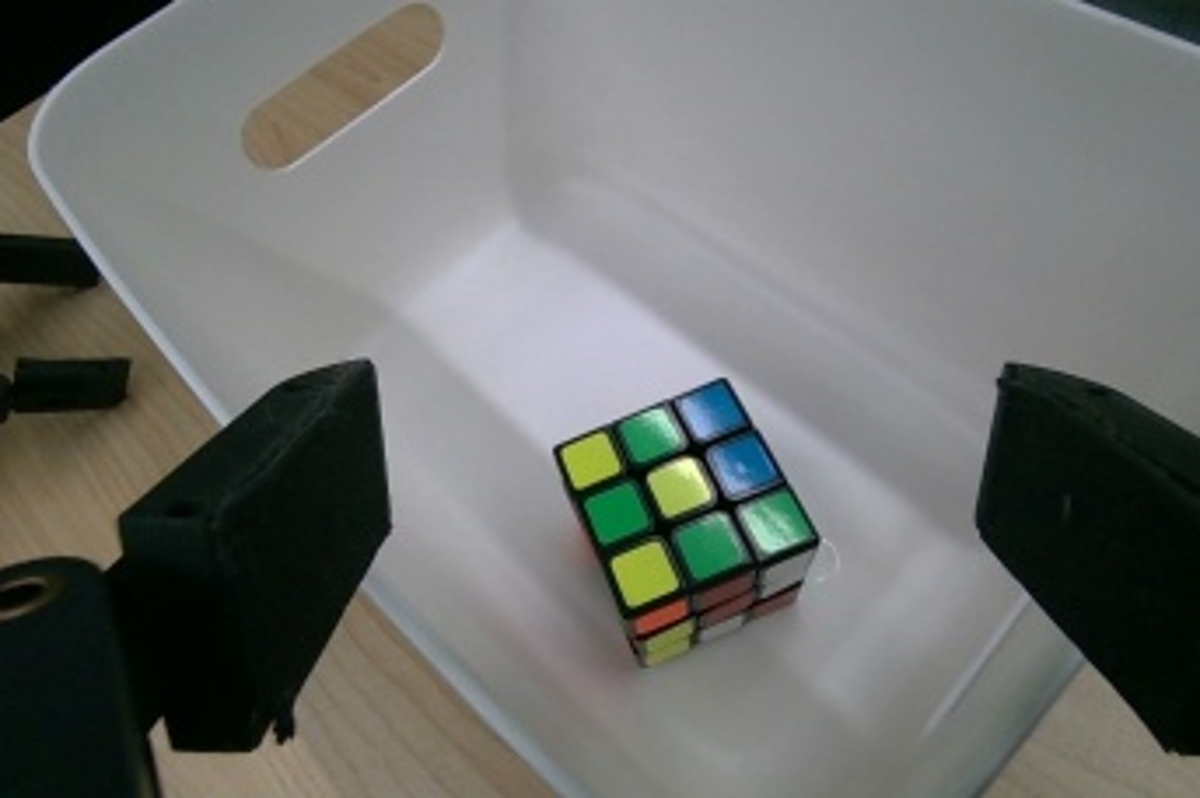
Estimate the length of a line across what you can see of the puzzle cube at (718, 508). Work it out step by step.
Real size ≈ 5.5 cm
Edge pixels: (596, 559), (784, 481)
Size in pixels = √((784 − 596)² + (559 − 481)²) = 204 px
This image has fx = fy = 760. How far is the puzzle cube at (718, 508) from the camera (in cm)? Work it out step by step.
Depth = focal length × real size ÷ size in pixels = 760 × 5.5 ÷ 204 = 20.5 cm
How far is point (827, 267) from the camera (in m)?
0.28
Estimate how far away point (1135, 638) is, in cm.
7.4
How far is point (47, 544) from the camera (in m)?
0.30
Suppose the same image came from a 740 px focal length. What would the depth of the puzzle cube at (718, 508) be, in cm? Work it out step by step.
Depth = focal length × real size ÷ size in pixels = 740 × 5.5 ÷ 204 = 20.0 cm
